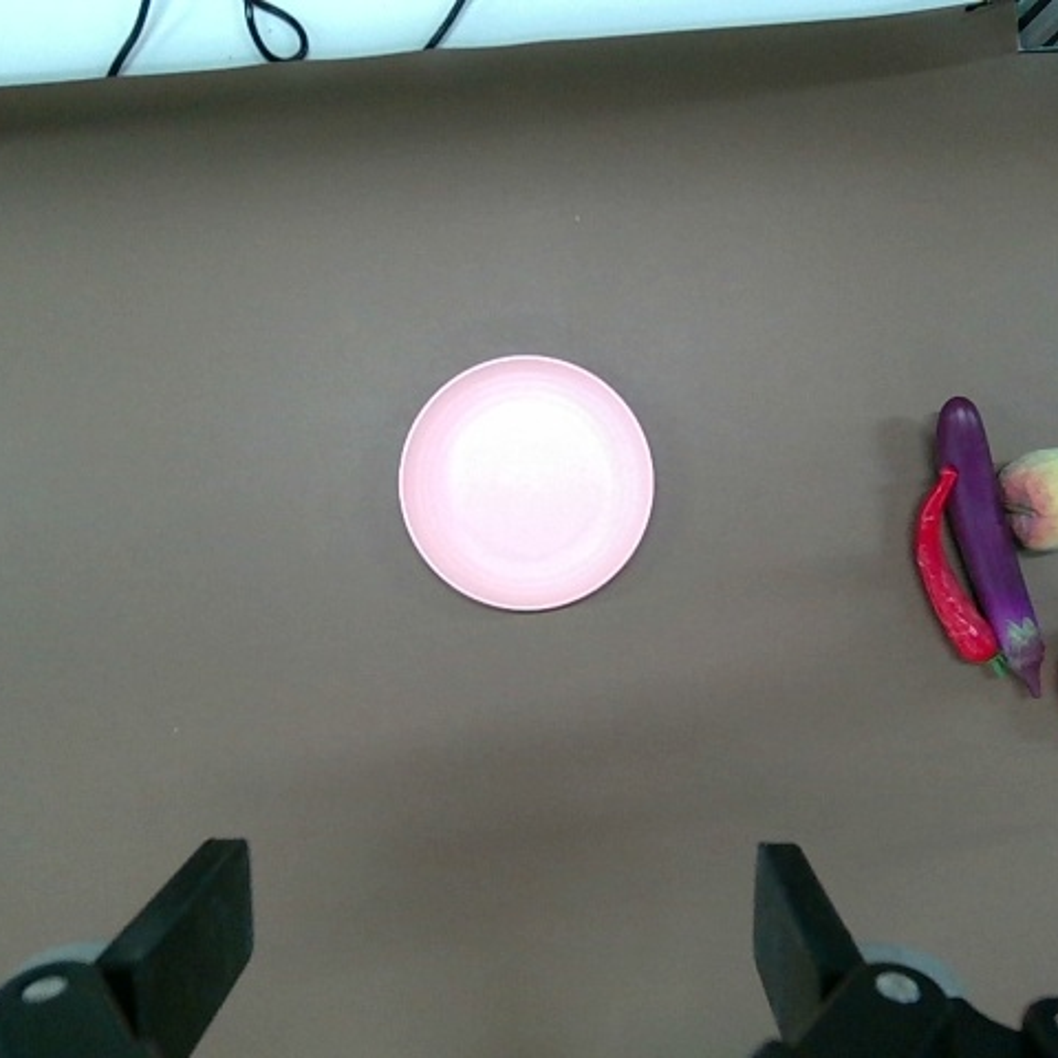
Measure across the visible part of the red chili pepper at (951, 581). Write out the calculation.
Real size ~ 13.9 cm
Opposite edges: (930, 495), (972, 662)
Size in the image = sqrt((972 - 930)**2 + (662 - 495)**2) = 172 px
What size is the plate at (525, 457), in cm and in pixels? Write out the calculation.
Real size ~ 19.8 cm
Opposite edges: (526, 355), (526, 609)
Size in the image = 609 - 355 = 254 px
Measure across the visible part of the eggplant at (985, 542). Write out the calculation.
Real size ~ 23.6 cm
Opposite edges: (946, 402), (1025, 684)
Size in the image = sqrt((1025 - 946)**2 + (684 - 402)**2) = 293 px
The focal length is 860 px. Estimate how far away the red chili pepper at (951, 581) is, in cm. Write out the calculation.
Distance = focal length * real size / size in the image = 860 * 13.9 / 172 = 69.5 cm
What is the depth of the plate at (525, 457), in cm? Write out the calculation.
Distance = focal length * real size / size in the image = 860 * 19.8 / 254 = 67.0 cm
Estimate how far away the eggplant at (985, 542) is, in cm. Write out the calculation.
Distance = focal length * real size / size in the image = 860 * 23.6 / 293 = 69.3 cm
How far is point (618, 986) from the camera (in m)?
0.696
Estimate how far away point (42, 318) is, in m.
0.670
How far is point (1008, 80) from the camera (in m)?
0.702
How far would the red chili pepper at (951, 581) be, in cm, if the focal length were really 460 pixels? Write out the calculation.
Distance = focal length * real size / size in the image = 460 * 13.9 / 172 = 37.2 cm
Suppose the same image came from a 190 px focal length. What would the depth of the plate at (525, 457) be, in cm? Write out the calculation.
Distance = focal length * real size / size in the image = 190 * 19.8 / 254 = 14.8 cm
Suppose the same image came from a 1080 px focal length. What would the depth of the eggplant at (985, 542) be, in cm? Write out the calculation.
Distance = focal length * real size / size in the image = 1080 * 23.6 / 293 = 87.0 cm
